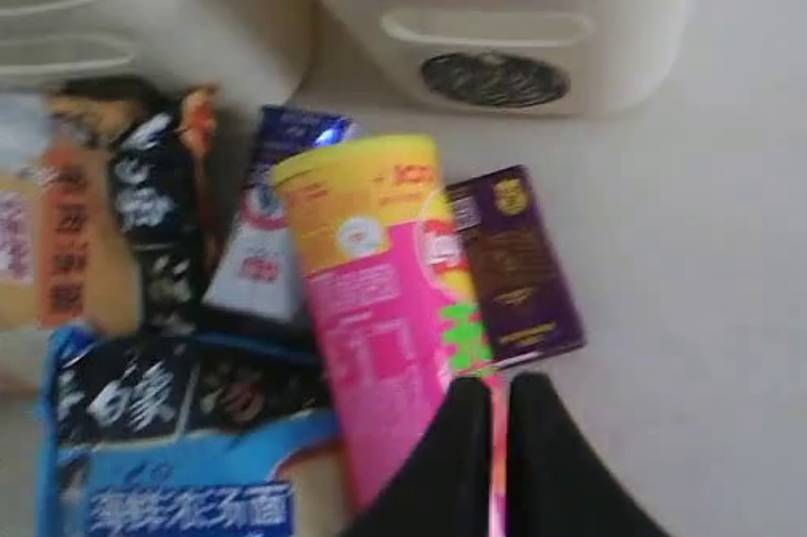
Current distance from fingertips to the purple carton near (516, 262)?
[a] 41 cm
[b] 14 cm
[c] 24 cm
=> c
How much reach is still needed along the approach axis to get level with the pink can?
[a] 8 cm
[b] 78 cm
[c] 36 cm
[d] 16 cm
=> d
How much do the fingers need to go left or right to get in line with the pink can?
[a] 4 cm to the left
[b] 4 cm to the right
=> a
